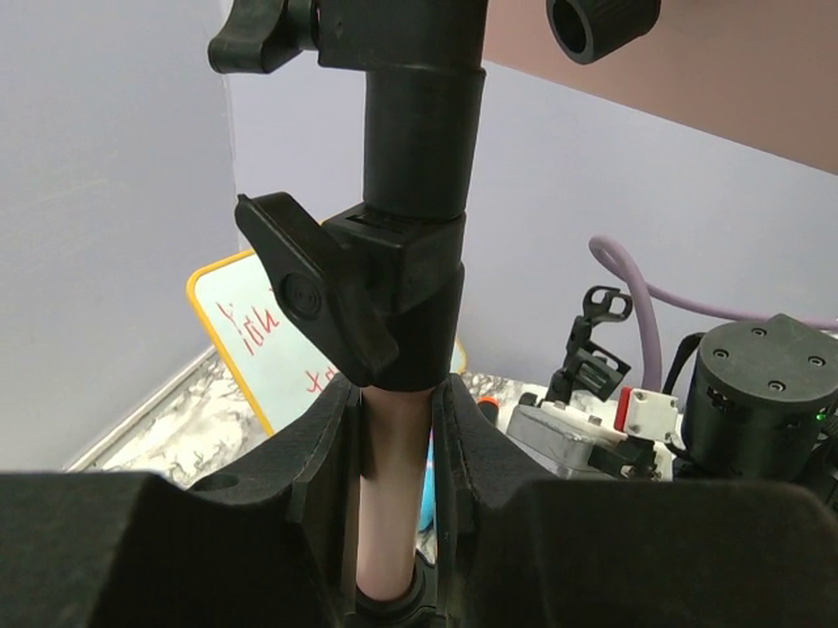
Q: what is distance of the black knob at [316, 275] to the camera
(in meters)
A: 0.082 meters.
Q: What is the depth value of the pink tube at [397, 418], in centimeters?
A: 12.2 centimeters.
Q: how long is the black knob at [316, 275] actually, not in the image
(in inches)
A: 1.5 inches.
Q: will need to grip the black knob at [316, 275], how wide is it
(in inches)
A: 0.6 inches.
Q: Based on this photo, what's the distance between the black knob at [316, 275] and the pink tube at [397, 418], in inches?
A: 2.0 inches.
